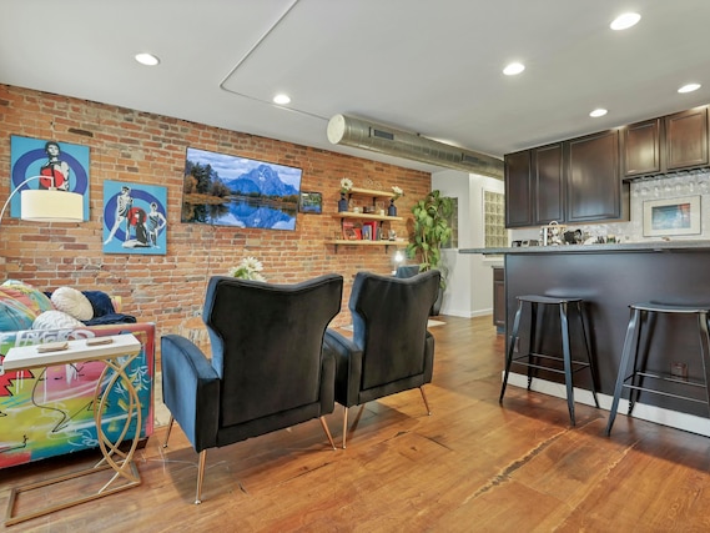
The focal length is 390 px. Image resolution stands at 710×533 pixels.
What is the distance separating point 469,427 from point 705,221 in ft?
12.6

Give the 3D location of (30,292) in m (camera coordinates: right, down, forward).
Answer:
(-2.30, 0.19, 2.78)

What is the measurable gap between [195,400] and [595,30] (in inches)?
133

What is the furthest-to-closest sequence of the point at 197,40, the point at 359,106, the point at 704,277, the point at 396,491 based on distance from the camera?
1. the point at 359,106
2. the point at 197,40
3. the point at 704,277
4. the point at 396,491

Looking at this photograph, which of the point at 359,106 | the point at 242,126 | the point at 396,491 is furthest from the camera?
the point at 242,126

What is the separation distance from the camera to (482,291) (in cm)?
701

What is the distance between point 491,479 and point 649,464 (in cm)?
91

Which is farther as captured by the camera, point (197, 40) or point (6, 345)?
point (197, 40)

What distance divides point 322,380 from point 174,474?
883mm

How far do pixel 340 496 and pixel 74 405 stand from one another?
1446mm

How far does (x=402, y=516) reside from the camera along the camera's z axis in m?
1.67

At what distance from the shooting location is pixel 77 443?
2069 millimetres

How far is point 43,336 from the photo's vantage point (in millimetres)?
1953

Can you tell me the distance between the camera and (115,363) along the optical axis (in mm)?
2046

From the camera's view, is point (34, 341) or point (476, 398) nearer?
point (34, 341)

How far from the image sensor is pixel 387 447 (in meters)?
2.28

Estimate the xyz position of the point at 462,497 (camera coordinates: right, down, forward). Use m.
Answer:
(0.50, 1.07, 1.80)

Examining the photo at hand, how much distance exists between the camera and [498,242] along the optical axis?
23.8 feet

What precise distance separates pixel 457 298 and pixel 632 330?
457 centimetres

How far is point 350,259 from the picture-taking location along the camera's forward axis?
6224 millimetres

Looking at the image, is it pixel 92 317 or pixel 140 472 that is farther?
pixel 92 317

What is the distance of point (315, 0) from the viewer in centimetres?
235

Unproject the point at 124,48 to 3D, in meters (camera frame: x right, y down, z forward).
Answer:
(-1.72, -1.63, 2.92)
